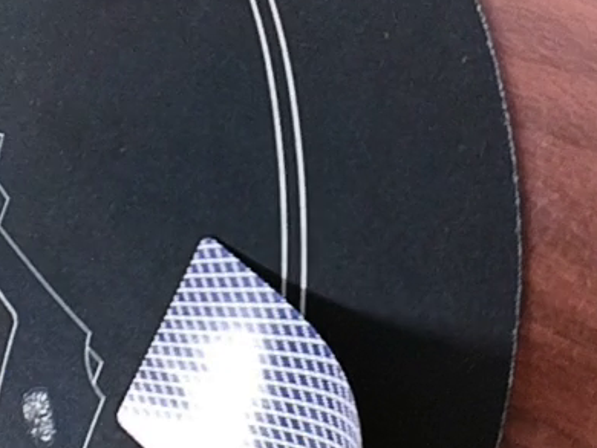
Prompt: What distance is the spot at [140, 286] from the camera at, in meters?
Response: 0.137 m or so.

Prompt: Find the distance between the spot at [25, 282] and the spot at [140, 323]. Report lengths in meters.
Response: Estimated: 0.058 m.

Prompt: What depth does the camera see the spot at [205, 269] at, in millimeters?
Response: 126 mm, roughly.

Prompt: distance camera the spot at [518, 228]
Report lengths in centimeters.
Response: About 9.5 cm from the camera.

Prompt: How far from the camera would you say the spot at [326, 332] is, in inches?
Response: It's roughly 4.4 in from the lens.

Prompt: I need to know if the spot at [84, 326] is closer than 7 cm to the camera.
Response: no

